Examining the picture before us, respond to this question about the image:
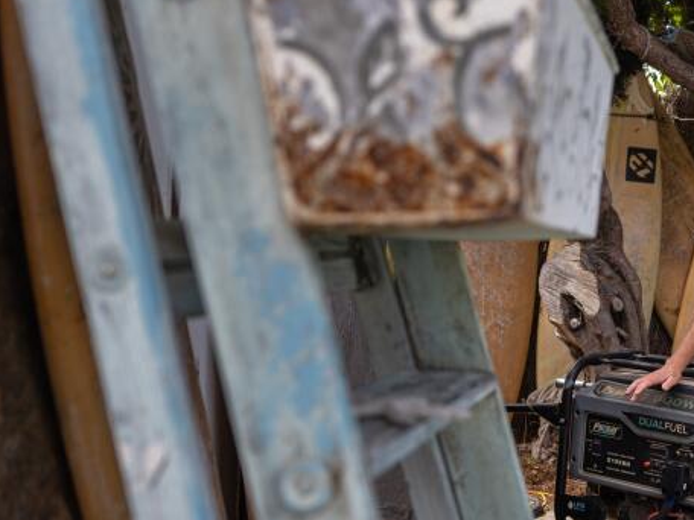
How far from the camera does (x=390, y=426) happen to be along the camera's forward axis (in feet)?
3.09

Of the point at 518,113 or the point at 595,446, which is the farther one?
the point at 595,446

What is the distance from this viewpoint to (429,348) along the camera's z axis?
1.28m

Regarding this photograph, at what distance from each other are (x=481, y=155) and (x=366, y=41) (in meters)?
0.12

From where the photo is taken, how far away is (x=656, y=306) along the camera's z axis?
4964 mm

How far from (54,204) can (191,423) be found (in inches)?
24.5

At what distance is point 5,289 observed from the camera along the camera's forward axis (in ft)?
4.42

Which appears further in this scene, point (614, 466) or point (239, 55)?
point (614, 466)

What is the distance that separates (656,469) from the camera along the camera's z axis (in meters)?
3.12

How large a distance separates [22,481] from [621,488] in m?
2.37

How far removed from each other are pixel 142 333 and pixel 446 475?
546mm

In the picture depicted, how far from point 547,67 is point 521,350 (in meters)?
4.33

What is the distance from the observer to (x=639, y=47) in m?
4.06

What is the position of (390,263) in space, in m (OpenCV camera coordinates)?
(0.06, 0.01, 1.33)

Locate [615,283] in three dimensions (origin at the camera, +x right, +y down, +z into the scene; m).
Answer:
(1.23, 0.11, 4.38)

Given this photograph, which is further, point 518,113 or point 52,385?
point 52,385

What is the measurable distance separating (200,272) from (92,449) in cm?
66

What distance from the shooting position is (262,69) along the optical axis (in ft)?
2.59

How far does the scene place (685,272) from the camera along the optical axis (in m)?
4.93

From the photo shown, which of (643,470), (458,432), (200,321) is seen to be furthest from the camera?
(643,470)

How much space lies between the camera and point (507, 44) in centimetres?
73

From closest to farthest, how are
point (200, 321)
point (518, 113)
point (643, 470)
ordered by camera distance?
point (518, 113)
point (200, 321)
point (643, 470)

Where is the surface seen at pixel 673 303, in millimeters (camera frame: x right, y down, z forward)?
(1697, 223, 4930)
